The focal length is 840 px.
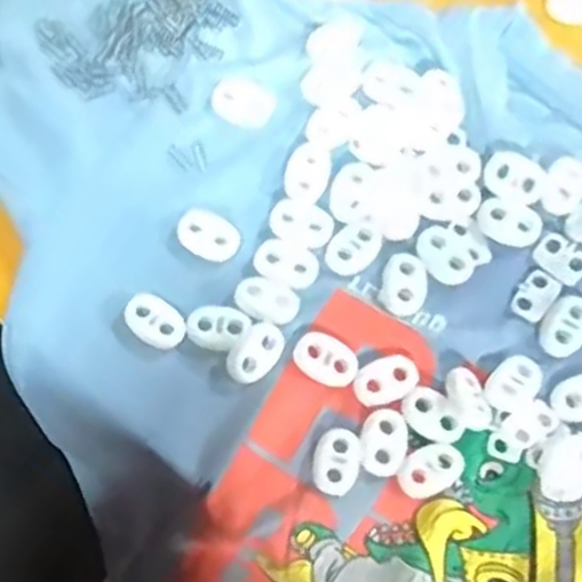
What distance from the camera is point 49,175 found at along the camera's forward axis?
301 millimetres

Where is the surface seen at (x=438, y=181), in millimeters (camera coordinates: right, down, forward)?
(51, -38, 314)

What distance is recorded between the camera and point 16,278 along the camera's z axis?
0.285 m

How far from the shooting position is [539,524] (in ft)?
0.917

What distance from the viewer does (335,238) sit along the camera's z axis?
30.4 cm

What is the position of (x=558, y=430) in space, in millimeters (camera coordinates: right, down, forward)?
(89, 47, 289)

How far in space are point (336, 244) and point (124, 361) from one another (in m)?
0.085

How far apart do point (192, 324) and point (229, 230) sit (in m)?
0.038

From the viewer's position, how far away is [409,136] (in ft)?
1.044

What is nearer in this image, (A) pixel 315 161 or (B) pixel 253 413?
(B) pixel 253 413

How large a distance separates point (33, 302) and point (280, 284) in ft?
0.283

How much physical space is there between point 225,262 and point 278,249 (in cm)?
1.9

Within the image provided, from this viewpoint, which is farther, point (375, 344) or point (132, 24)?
point (132, 24)

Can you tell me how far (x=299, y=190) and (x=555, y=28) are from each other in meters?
0.120

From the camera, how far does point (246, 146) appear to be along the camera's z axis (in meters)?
0.315

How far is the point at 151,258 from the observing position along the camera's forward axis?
0.297 metres

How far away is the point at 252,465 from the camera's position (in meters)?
0.273

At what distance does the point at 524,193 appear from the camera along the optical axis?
0.315 m

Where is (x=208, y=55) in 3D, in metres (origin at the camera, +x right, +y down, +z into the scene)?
(-0.032, -0.087, 0.325)

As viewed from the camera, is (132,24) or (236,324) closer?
(236,324)

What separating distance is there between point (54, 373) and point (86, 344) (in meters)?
0.015
